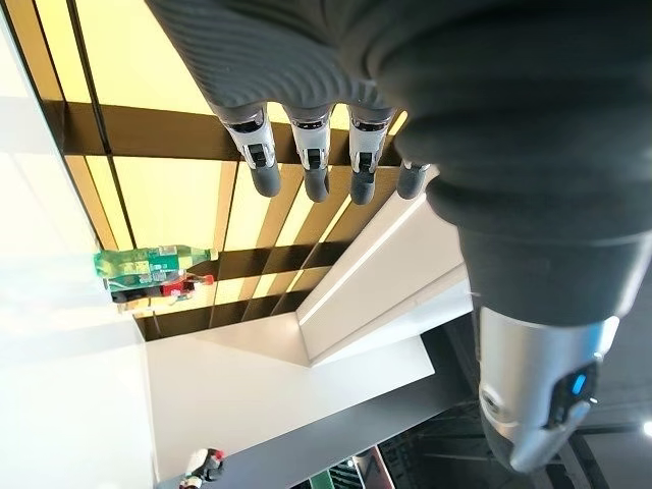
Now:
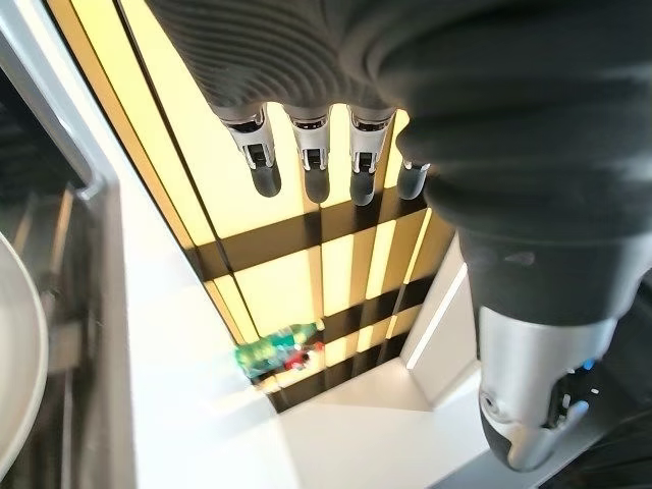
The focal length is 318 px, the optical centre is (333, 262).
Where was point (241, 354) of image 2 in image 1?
[104, 261]
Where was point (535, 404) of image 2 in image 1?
on the gripper
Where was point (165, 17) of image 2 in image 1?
on the gripper
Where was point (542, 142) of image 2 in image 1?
on the gripper
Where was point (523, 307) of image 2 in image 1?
on the gripper
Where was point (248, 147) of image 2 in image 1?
on the gripper
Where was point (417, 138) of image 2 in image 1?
on the gripper
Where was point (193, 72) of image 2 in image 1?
on the gripper
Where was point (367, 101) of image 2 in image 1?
on the gripper
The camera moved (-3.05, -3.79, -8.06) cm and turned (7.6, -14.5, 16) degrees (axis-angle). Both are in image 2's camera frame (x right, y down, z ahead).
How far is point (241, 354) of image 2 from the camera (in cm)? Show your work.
Same point in image 1: (104, 261)
Lens distortion: small
Without the rotation = (104, 261) rotated by (-7.6, 14.5, -16) degrees = (218, 347)
Parallax in x = 218 - 241 = -23 px
Pixels from centre = 218 - 333 = -115 px
Depth = (focal length * move right - pixels from centre * move ahead) / parallax = (318 * (-3.05) - (-115) * (-8.06)) / (-23) = (-969.9 - 926.9) / (-23) = -1896.8 / (-23) = 82.5 cm
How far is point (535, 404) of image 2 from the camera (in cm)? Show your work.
Same point in image 1: it moves with the camera, so can't triangulate
Depth ≈ 8.9 cm
